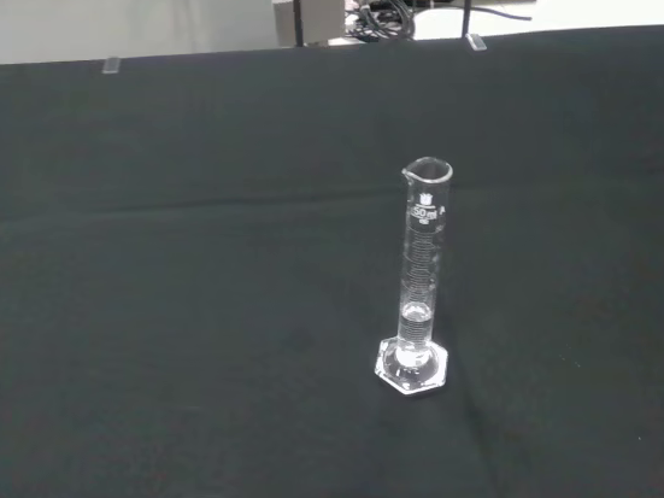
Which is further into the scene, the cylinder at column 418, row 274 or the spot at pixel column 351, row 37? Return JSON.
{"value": "spot at pixel column 351, row 37"}
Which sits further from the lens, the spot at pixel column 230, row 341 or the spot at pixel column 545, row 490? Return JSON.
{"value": "spot at pixel column 230, row 341"}
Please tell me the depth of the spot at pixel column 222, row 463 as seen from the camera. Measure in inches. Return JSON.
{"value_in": 21.2}
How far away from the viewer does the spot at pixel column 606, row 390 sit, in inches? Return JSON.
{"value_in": 23.0}
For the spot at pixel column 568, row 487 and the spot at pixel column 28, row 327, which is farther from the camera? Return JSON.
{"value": "spot at pixel column 28, row 327"}
